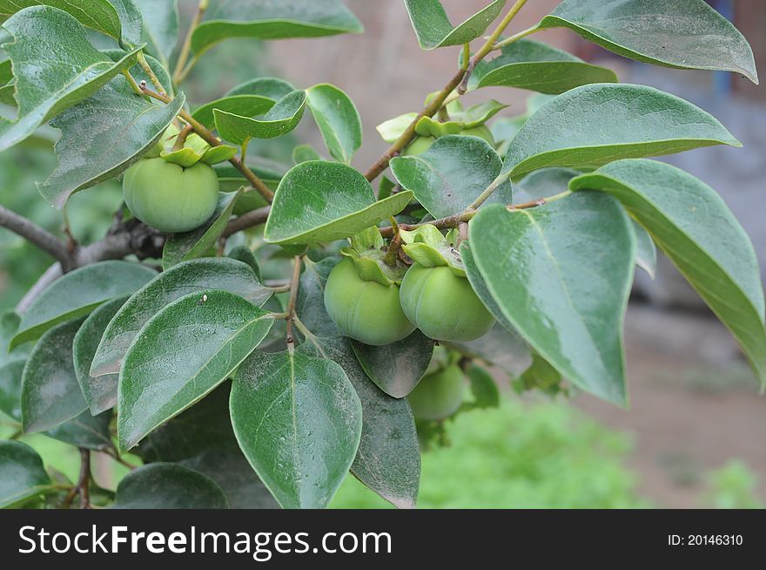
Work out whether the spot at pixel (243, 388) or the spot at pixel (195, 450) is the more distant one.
The spot at pixel (195, 450).
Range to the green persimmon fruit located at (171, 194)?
Approx. 22 inches.
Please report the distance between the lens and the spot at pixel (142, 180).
Approx. 22 inches.
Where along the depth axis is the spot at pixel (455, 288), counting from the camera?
Approx. 19 inches.
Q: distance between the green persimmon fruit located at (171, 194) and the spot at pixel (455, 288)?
Approx. 6 inches.
